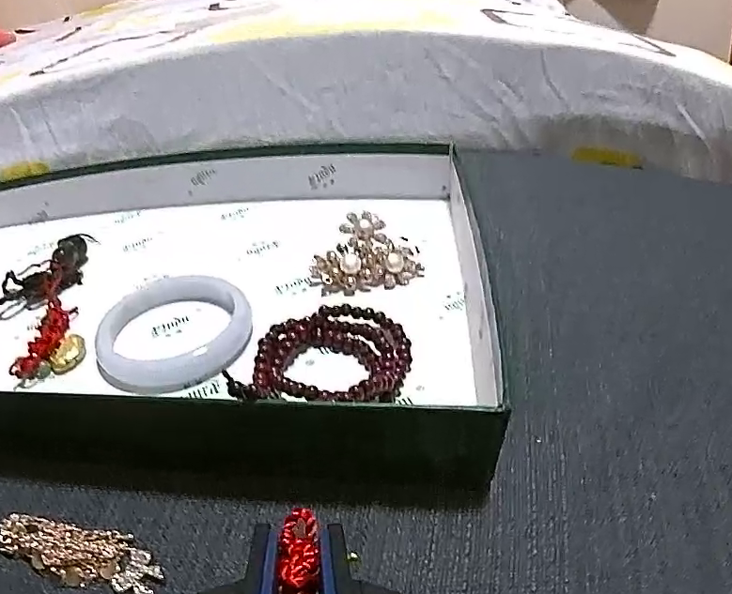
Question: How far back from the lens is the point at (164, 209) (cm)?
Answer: 34.6

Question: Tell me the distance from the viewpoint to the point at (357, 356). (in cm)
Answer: 22.2

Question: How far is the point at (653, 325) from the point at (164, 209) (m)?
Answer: 0.285

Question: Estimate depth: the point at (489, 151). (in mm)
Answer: 476

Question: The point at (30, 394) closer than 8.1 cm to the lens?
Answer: no

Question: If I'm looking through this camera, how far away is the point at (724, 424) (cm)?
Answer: 19.6

